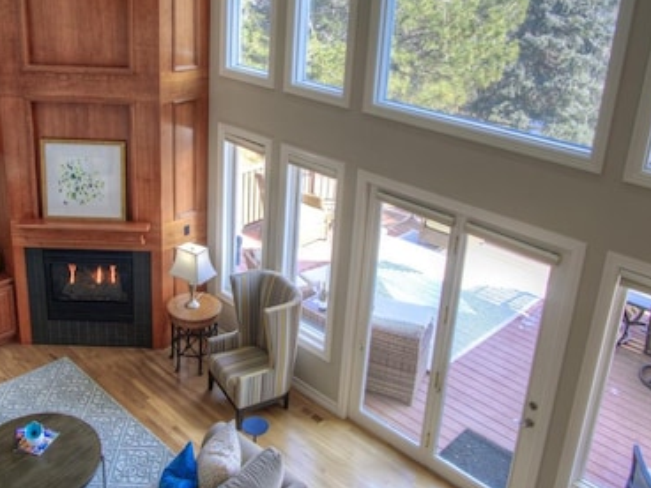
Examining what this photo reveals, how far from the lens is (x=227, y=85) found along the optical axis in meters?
6.69

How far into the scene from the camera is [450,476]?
587 cm

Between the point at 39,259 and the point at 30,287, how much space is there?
34 centimetres

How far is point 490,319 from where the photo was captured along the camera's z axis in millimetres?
5438

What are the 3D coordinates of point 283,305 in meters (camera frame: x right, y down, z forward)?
(-0.35, 0.51, 6.11)

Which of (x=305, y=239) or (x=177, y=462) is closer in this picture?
(x=177, y=462)

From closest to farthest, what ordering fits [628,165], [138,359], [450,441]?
[628,165]
[450,441]
[138,359]

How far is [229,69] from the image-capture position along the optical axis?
21.8 ft

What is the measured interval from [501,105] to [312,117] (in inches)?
64.8

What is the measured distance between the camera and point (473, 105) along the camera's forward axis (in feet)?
16.9

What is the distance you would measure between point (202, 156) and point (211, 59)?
0.94m

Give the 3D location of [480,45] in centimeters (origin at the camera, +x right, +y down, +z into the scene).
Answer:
(106, -137, 510)

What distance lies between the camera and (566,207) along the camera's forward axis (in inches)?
185

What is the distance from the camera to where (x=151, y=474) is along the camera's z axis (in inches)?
224

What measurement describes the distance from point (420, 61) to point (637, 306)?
2.24 m

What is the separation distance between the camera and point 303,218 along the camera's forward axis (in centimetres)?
651

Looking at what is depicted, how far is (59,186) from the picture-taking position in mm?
6741

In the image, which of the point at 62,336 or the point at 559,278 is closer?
the point at 559,278

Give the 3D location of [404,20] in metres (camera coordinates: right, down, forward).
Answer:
(0.57, -1.64, 5.40)

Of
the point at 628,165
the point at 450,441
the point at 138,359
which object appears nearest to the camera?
the point at 628,165

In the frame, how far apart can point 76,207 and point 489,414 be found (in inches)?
163

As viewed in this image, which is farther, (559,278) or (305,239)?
(305,239)

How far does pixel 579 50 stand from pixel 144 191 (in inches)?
158
